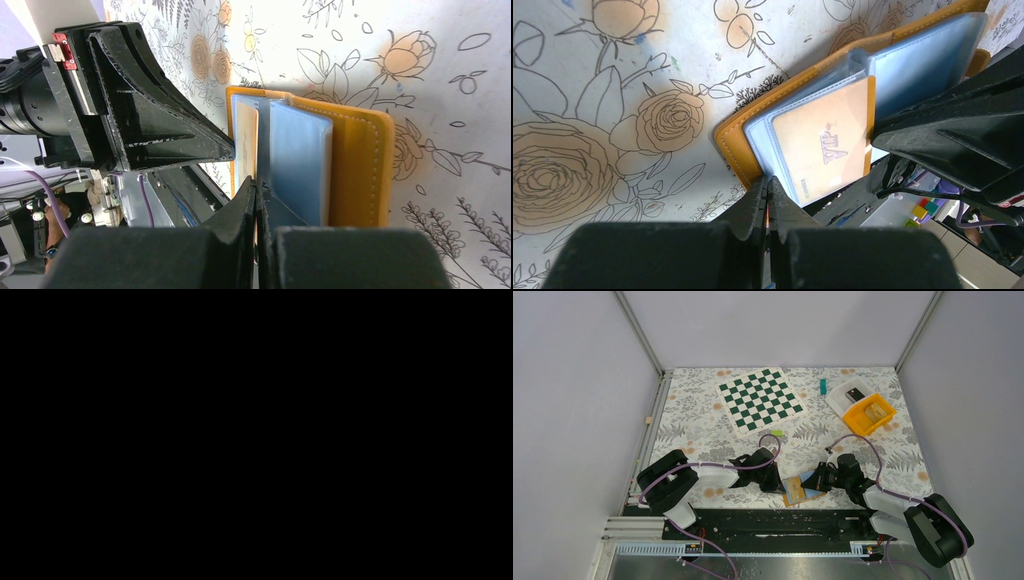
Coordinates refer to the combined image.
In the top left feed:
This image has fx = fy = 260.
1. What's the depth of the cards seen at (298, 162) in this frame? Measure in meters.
0.118 m
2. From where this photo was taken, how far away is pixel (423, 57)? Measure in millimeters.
96 mm
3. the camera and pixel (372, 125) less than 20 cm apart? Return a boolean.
True
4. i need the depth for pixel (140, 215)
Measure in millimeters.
659 mm
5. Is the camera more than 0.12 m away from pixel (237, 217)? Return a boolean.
False
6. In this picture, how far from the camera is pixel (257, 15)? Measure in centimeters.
16.5 cm
